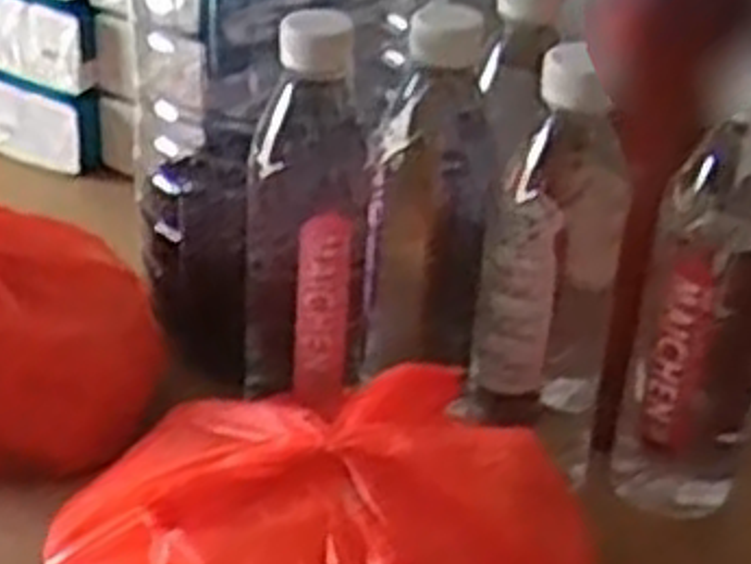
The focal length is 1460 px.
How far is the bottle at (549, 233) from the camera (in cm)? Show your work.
Opposite edges: (582, 41), (519, 422)
Real span ≈ 18.2 cm
Span in the image = sqrt((582 - 519)^2 + (422 - 41)^2) = 386 px
Distance = focal length * real span / span in the image = 1460 * 18.2 / 386 = 68.8 cm
